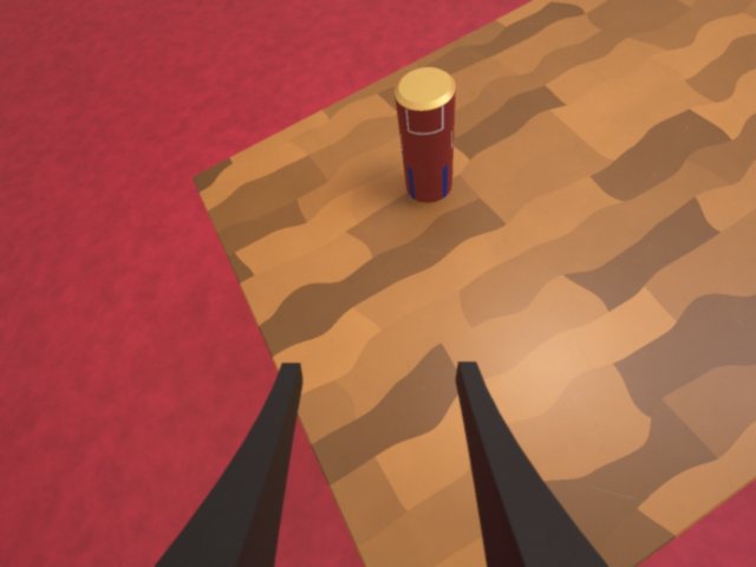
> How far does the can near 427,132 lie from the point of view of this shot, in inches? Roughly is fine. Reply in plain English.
Close to 14 inches.
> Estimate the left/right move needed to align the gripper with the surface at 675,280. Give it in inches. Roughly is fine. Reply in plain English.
Estimate: 11 inches to the right.
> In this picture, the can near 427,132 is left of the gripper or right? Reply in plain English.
Pretty sure it's right.
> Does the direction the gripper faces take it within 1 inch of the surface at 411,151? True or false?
False.
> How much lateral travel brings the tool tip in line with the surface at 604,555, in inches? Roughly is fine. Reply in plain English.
6 inches to the right, roughly.
